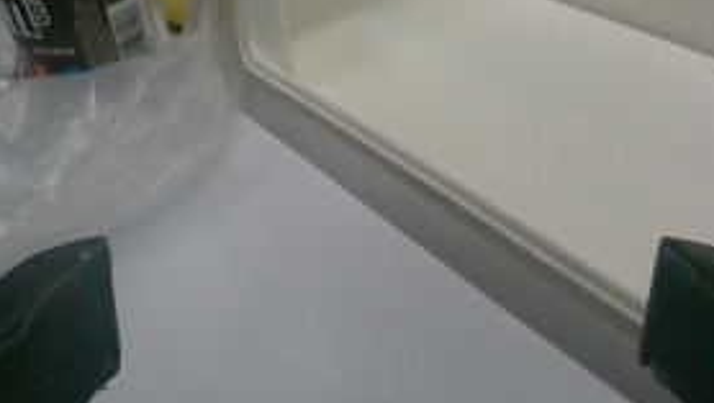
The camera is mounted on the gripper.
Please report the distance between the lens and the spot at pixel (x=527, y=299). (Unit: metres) It's roughly 0.191 m from the lens.
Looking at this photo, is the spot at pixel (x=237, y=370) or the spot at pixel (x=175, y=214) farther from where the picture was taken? That would be the spot at pixel (x=175, y=214).
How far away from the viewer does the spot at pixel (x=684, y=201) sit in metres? The spot at pixel (x=684, y=201) sits about 0.222 m away.
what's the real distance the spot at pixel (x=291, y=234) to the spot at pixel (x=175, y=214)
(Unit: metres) It's about 0.046 m.
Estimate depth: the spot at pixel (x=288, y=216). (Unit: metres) Around 0.212 m.
